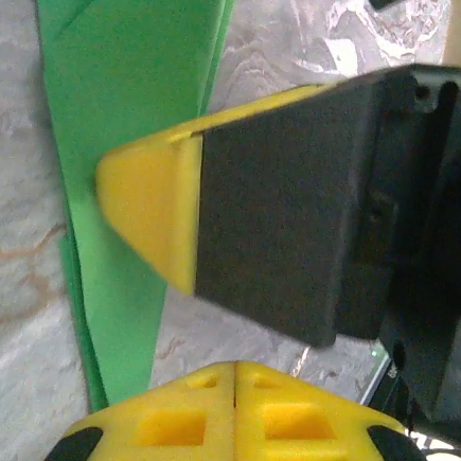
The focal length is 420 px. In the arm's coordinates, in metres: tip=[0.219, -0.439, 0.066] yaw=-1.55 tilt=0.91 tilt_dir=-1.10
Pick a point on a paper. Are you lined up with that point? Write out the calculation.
Paper: pixel (126, 80)
Going straight down, the gripper lands at: (110, 335)
Gap right in the picture ≈ 0.006 m
Gap up in the picture ≈ 0.076 m
Picture right, in the arm's axes = (cos(yaw), sin(yaw)) = (cos(-1.55), sin(-1.55)) = (0.021, -1.000)
Picture up, in the arm's axes = (-sin(yaw), cos(yaw)) = (1.000, 0.021)
Move = gap right × picture right + gap up × picture up = 0.006 × (0.021, -1.000) + 0.076 × (1.000, 0.021) = (0.076, -0.004) m
Target = tip + move = (0.219, -0.439) + (0.076, -0.004) = (0.295, -0.443) m
Length of the move = √(0.076² + (-0.004)²) = 0.076 m
Lined up (within 0.02 m)? 0.076 ≥ 0.02, so no
